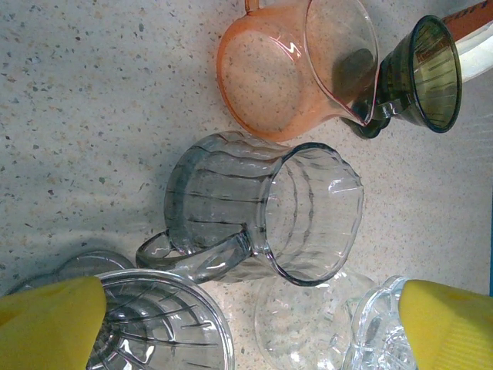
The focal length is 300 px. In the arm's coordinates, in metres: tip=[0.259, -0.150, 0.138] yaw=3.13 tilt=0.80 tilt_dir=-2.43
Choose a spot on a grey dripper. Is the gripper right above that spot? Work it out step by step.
Grey dripper: at (154, 324)
Spot straight below the gripper: (183, 264)
Offset right in the picture ≈ -0.001 m
Offset up in the picture ≈ -0.038 m
Picture right, in the arm's axes = (cos(yaw), sin(yaw)) = (cos(3.13), sin(3.13)) = (-1.000, 0.012)
Picture up, in the arm's axes = (-sin(yaw), cos(yaw)) = (-0.012, -1.000)
Move = offset right * picture right + offset up * picture up = -0.001 * (-1.000, 0.012) + (-0.038) * (-0.012, -1.000) = (0.001, 0.038) m
Target = tip + move = (0.259, -0.150) + (0.001, 0.038) = (0.260, -0.112) m
Distance to move = sqrt(0.001^2 + 0.038^2) = 0.038 m
Lined up (within 0.02 m)? 0.038 >= 0.02, so no
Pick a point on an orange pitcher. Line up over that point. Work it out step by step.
Orange pitcher: at (293, 69)
Spot straight below the gripper: (183, 264)
Offset right in the picture ≈ 0.142 m
Offset up in the picture ≈ 0.147 m
Picture right, in the arm's axes = (cos(yaw), sin(yaw)) = (cos(3.13), sin(3.13)) = (-1.000, 0.012)
Picture up, in the arm's axes = (-sin(yaw), cos(yaw)) = (-0.012, -1.000)
Move = offset right * picture right + offset up * picture up = 0.142 * (-1.000, 0.012) + 0.147 * (-0.012, -1.000) = (-0.144, -0.145) m
Target = tip + move = (0.259, -0.150) + (-0.144, -0.145) = (0.115, -0.295) m
Distance to move = sqrt((-0.144)^2 + (-0.145)^2) = 0.204 m
Lined up to begin with (within 0.02 m)? 0.204 >= 0.02, so no
